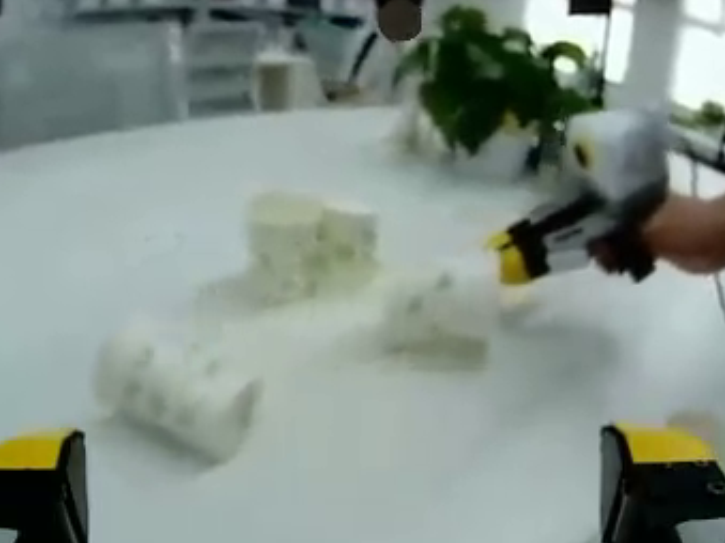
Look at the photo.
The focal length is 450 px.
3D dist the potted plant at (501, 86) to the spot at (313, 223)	459 mm
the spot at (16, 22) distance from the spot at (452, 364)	5209 mm
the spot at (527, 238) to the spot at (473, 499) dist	210 mm
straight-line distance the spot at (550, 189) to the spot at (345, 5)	5464 mm
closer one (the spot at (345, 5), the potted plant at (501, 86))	the potted plant at (501, 86)
